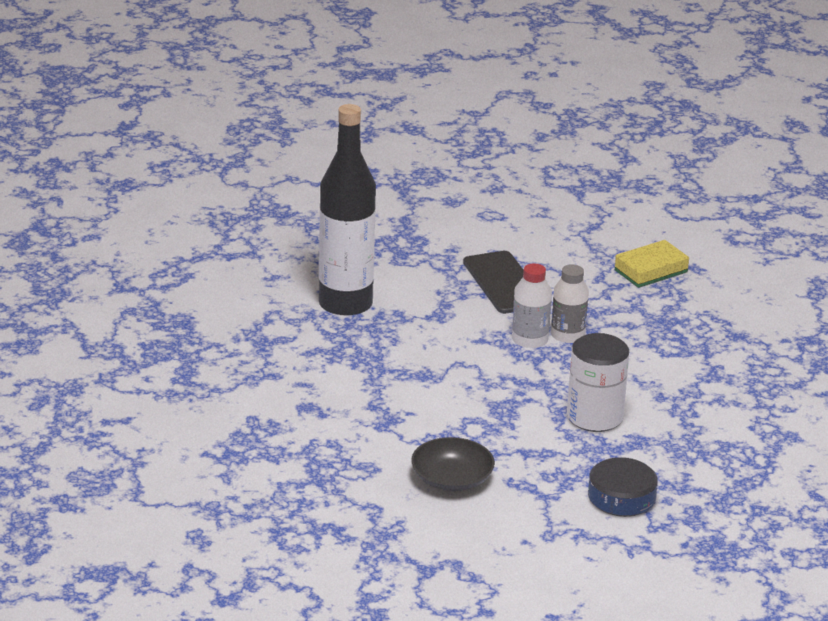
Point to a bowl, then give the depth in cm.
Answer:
(453,463), 306.5 cm

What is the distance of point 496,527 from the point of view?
9.714 ft

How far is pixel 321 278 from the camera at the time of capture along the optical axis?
3.356 meters

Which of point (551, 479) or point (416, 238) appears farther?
point (416, 238)

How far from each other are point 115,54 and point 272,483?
4.067 feet

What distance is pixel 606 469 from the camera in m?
3.012

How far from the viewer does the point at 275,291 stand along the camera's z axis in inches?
134.33

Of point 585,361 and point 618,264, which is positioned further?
point 618,264

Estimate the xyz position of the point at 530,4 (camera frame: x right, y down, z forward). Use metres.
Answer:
(0.205, -0.537, 4.258)

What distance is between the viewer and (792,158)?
12.466 ft

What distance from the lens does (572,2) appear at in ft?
14.018

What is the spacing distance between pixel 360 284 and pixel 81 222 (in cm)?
47.5

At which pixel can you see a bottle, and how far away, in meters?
(569, 305), 3.291 meters

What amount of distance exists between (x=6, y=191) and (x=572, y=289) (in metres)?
0.906

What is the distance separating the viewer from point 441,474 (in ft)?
9.989

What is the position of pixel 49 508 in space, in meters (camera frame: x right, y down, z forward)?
(-0.445, 0.241, 2.965)

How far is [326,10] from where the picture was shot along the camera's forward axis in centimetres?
420.8

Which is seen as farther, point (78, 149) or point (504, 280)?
point (78, 149)

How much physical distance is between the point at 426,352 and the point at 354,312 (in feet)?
0.445
